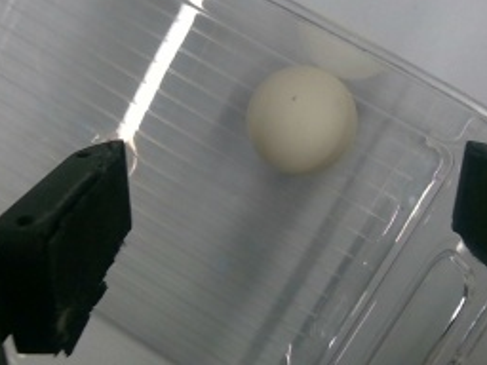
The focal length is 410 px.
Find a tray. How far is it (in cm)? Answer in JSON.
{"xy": [25, 52], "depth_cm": 18.9}
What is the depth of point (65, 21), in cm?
18.6
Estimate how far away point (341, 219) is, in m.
0.177
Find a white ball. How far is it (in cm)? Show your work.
Location: (301, 118)
Edges: (264, 81), (338, 155)
Apparent size = √((338 − 264)² + (155 − 81)²) = 105 px
Real size ≈ 3.6 cm
Depth = focal length × real size / apparent size = 410 × 3.6 / 105 = 14.1 cm
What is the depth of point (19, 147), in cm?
19.3
